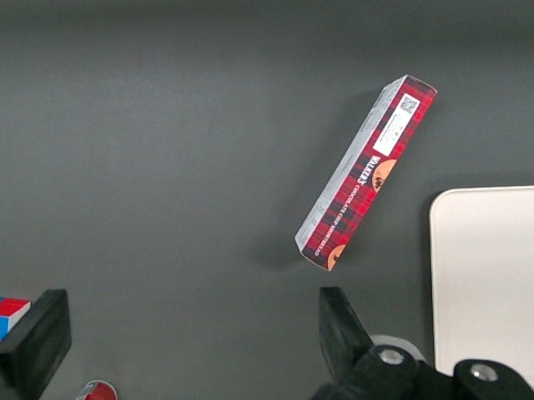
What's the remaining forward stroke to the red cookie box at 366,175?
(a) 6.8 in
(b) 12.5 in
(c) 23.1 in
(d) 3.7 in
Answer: b
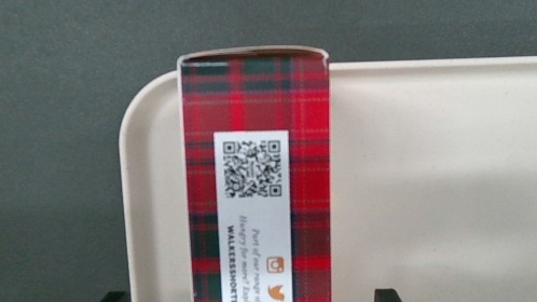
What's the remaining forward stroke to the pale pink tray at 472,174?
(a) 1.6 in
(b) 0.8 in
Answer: a
